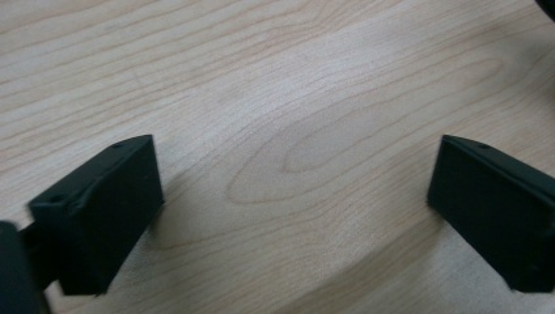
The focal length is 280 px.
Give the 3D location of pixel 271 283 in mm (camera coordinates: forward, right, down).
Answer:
(83, -1, 37)

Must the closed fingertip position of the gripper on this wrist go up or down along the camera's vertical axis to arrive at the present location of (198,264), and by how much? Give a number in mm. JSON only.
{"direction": "down", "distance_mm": 26}

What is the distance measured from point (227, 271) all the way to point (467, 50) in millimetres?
130

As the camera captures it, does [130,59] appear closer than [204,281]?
No

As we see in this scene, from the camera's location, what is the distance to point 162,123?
0.340ft

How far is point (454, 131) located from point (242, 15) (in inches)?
3.92

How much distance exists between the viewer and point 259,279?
8.4 centimetres

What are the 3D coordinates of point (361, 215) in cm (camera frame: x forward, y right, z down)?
(9.2, 2.8, 1.9)

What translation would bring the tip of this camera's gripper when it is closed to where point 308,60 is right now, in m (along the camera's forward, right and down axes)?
(0.003, 0.002, -0.046)

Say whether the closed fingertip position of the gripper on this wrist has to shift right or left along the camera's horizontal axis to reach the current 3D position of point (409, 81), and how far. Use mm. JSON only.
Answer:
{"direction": "right", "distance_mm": 42}

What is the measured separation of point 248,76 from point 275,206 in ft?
0.174

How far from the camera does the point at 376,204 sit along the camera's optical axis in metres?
0.093

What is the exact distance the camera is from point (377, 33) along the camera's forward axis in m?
0.123

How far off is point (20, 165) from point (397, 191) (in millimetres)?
129

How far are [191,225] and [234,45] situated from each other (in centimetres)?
7.5

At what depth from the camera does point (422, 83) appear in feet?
0.369

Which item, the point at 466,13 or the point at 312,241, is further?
the point at 466,13

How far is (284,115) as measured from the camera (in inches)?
4.16

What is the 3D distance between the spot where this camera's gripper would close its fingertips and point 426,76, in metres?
0.063

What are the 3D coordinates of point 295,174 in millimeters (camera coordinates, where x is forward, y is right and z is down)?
(97, 6, 6)

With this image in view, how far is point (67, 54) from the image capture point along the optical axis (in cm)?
11.5

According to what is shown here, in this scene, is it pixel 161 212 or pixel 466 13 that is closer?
pixel 161 212

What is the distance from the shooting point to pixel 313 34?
0.122m

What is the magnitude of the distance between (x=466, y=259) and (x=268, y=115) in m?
0.080

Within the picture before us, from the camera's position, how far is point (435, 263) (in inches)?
3.39
